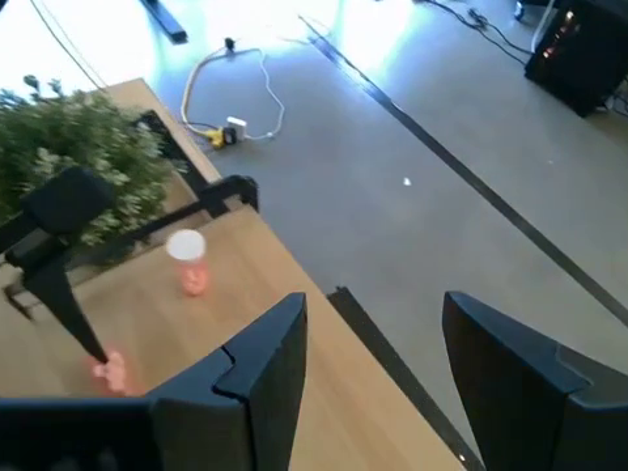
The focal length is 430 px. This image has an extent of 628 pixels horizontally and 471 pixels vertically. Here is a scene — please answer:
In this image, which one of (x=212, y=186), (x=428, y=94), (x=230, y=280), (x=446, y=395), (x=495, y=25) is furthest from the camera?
(x=495, y=25)

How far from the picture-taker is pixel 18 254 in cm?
26.7

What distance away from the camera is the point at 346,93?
88.05 inches

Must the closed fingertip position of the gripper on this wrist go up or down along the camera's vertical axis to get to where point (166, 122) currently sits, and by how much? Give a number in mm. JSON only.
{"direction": "up", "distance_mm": 191}

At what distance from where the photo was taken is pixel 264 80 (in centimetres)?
222.4

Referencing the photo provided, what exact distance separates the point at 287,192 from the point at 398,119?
2.520ft

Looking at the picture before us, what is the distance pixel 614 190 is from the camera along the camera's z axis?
2.03m

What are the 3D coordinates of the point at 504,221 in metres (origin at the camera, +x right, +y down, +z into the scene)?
(0.849, -0.062, 1.841)

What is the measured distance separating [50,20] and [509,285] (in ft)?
8.50

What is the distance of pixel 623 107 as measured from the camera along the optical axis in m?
2.45

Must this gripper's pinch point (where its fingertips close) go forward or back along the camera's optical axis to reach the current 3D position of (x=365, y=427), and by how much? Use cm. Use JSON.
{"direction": "forward", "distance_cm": 20.6}

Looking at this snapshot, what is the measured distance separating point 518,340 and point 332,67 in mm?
2475

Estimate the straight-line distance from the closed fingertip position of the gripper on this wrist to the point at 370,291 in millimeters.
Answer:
1491

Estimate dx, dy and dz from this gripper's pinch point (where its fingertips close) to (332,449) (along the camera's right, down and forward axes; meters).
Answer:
(-0.004, 0.135, 0.195)

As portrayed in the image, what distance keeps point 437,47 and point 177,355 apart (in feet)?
8.94

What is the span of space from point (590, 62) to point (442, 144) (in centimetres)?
104.5

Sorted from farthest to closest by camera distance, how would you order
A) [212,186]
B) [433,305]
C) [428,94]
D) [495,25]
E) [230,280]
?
1. [495,25]
2. [428,94]
3. [433,305]
4. [212,186]
5. [230,280]

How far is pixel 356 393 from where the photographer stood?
0.33 meters

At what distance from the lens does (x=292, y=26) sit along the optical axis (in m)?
2.55

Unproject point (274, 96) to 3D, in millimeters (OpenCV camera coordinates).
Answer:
(-198, -703, 2166)

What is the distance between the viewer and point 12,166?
0.37 m

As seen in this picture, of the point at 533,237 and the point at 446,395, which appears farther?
the point at 533,237

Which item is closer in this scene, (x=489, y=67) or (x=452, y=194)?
(x=452, y=194)

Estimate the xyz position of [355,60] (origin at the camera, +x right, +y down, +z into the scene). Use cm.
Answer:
(23.7, -99.4, 240.8)

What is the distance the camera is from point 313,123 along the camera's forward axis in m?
2.08

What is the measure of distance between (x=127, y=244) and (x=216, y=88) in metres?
1.95

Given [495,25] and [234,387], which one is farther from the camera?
[495,25]
